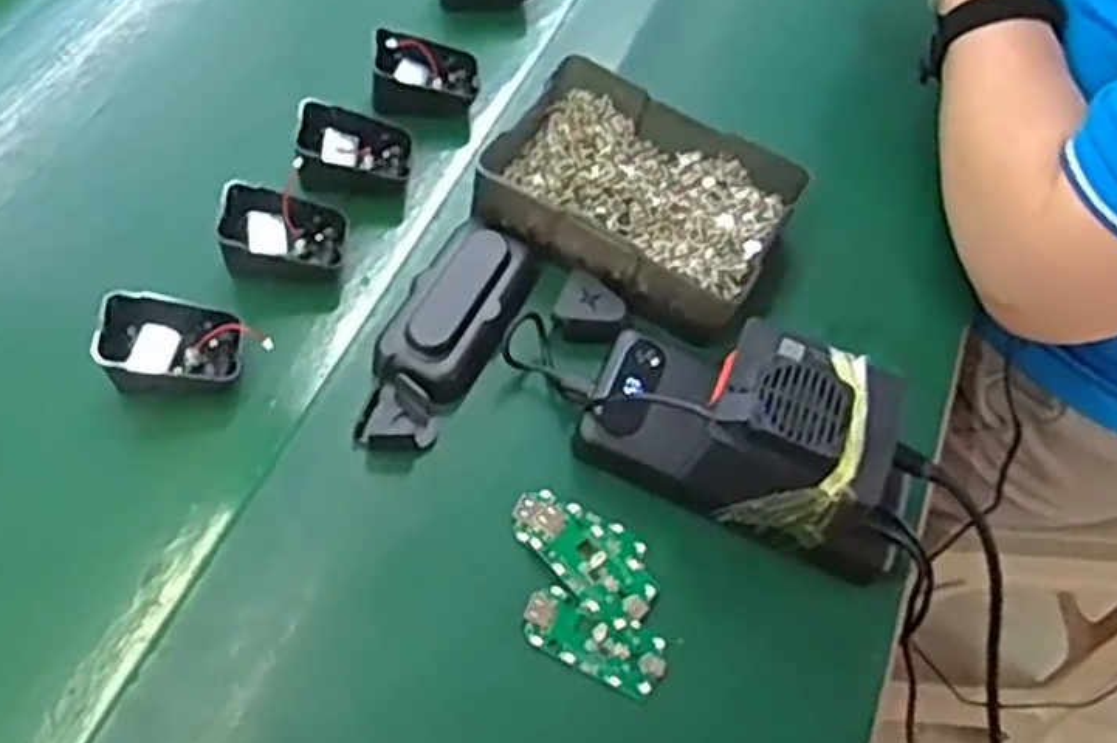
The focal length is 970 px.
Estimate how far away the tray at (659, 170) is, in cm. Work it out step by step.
Opposite edges: (494, 138), (762, 272)
Real span ≈ 17.2 cm
Apparent span = sqrt((762 - 494)^2 + (272 - 138)^2) = 300 px
Depth = focal length * real span / apparent span = 970 * 17.2 / 300 = 55.6 cm
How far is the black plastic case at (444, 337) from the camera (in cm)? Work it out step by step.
Opposite edges: (510, 236), (368, 451)
Real span ≈ 13.3 cm
Apparent span = sqrt((510 - 368)^2 + (451 - 236)^2) = 258 px
Depth = focal length * real span / apparent span = 970 * 13.3 / 258 = 50.0 cm
